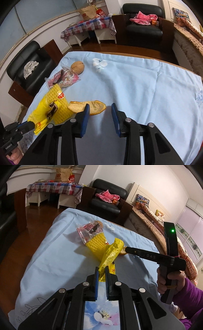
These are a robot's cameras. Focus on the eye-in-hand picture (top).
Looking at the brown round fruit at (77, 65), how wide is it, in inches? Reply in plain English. The brown round fruit at (77, 65) measures 1.4 in across.
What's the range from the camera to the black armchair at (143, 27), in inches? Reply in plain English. In this image, the depth of the black armchair at (143, 27) is roughly 28.8 in.
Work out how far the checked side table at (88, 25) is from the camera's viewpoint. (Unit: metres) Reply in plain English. From the viewpoint of this photo, the checked side table at (88, 25) is 1.067 m away.
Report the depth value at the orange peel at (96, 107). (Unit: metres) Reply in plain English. Looking through the camera, the orange peel at (96, 107) is about 0.127 m away.
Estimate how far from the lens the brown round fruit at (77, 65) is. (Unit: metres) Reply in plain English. The brown round fruit at (77, 65) sits 0.191 m from the camera.
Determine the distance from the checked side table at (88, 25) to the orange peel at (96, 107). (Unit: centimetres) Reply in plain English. The distance from the checked side table at (88, 25) to the orange peel at (96, 107) is 147.5 cm.
